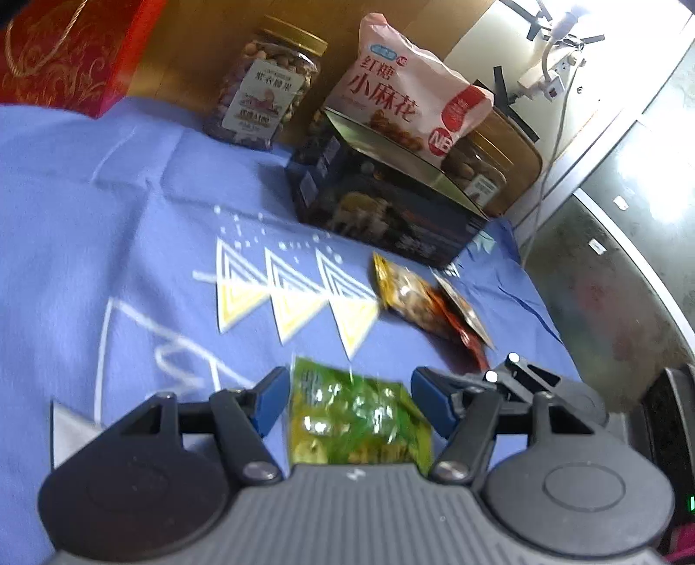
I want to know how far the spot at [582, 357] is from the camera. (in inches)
It's about 22.2 in away.

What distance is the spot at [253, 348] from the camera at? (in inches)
Close to 6.6 in.

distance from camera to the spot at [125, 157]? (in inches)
That's 7.6 in.

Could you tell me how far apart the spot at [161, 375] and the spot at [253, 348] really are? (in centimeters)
5.4 cm or so.

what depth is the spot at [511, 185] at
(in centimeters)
64.0 cm or so.

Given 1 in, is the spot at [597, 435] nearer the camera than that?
no

